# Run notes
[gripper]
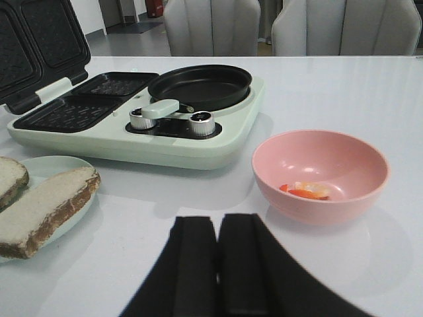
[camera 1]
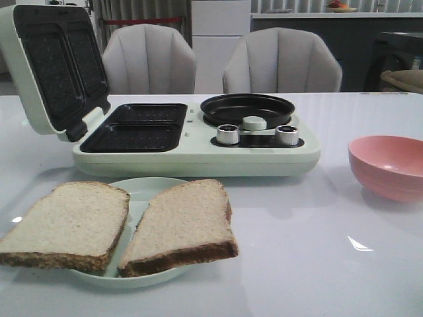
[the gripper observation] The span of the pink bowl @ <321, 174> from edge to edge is 121 mm.
